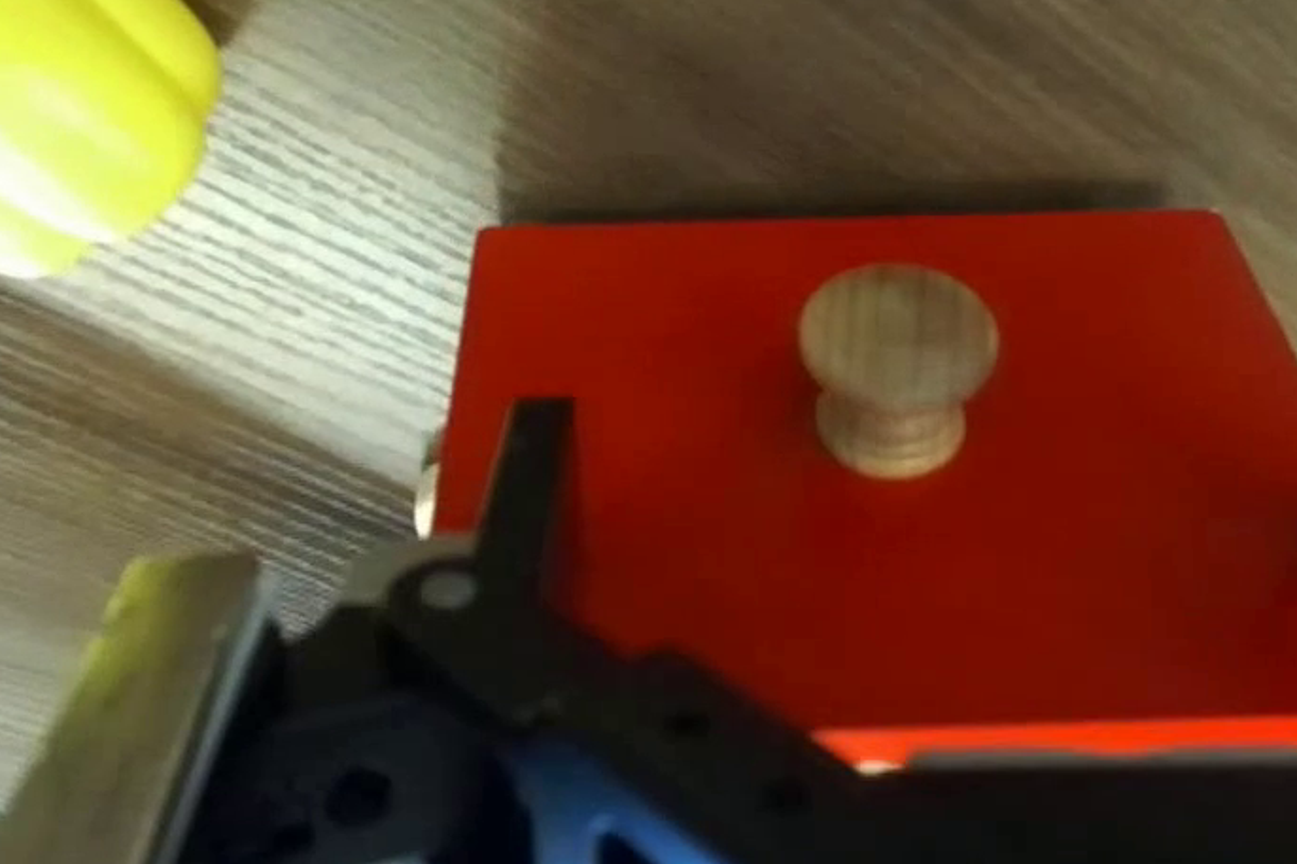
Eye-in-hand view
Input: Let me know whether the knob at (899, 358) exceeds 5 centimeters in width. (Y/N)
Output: N.
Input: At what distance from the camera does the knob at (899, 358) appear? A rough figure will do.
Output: 17 centimeters.
